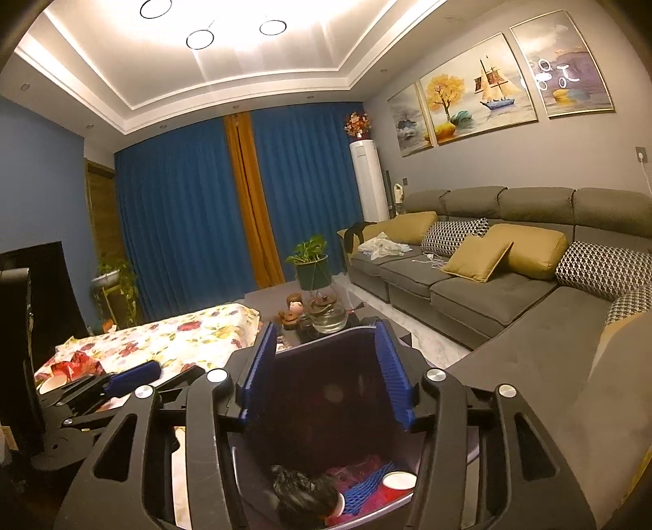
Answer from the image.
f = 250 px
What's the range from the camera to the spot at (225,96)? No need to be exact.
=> Roughly 91in.
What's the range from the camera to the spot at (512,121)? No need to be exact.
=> Roughly 50in.
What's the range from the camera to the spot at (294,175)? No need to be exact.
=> Roughly 122in.
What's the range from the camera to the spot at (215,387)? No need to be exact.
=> Roughly 3in.
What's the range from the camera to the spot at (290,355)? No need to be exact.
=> Roughly 12in.
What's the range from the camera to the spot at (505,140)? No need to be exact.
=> Roughly 56in.
